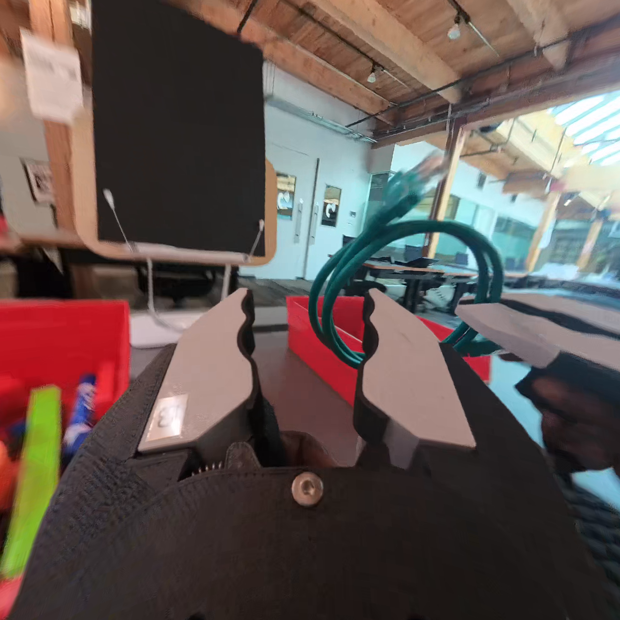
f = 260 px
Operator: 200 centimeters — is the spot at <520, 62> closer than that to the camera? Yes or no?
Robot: No.
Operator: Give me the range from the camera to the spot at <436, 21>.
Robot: 299.4 centimeters.
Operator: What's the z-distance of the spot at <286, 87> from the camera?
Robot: 427.2 centimeters.
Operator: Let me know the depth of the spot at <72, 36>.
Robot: 185.4 centimeters.
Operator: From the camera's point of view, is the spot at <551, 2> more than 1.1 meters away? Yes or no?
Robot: Yes.
